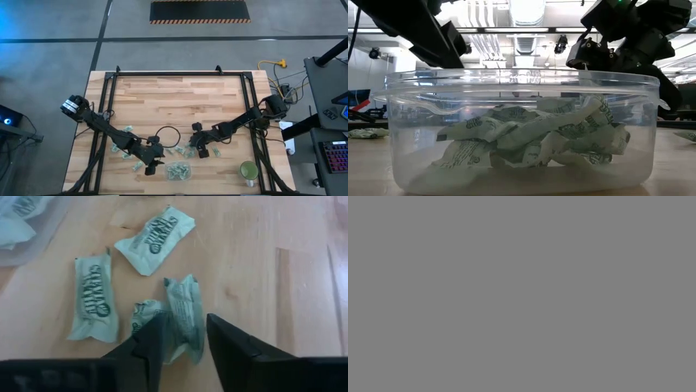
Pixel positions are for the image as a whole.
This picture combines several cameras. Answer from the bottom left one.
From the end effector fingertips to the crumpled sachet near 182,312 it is 1.2 cm.
